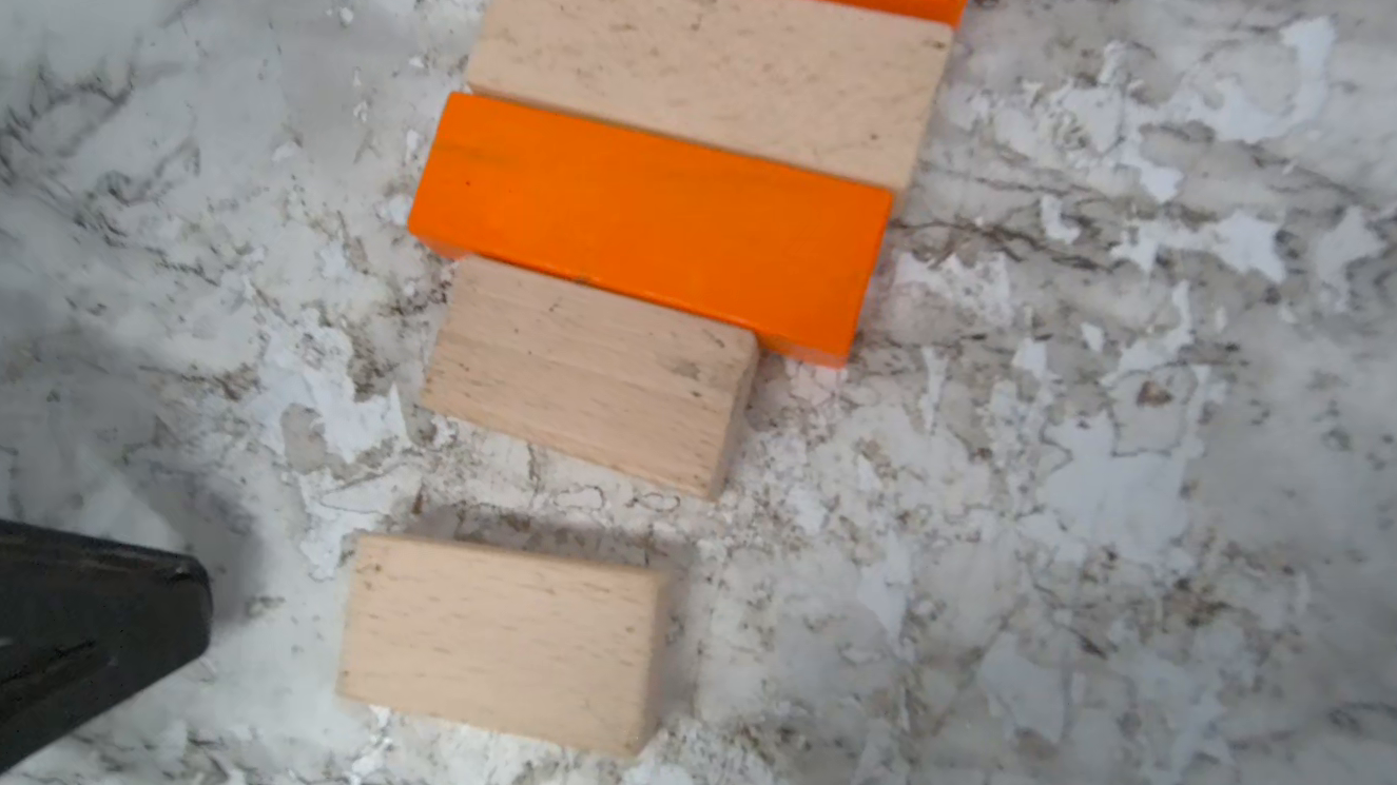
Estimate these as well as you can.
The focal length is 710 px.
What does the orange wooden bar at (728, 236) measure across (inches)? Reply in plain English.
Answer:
The width across the orange wooden bar at (728, 236) works out to 1.1 in.
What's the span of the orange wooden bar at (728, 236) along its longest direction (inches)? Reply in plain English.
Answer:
The span of the orange wooden bar at (728, 236) along its longest direction is 3.4 in.
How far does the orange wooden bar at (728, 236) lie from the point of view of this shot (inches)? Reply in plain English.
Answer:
The orange wooden bar at (728, 236) has a depth from the camera of 4.9 in.
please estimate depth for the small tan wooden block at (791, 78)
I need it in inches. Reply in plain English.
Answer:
From the lens, the small tan wooden block at (791, 78) is about 5.0 in away.
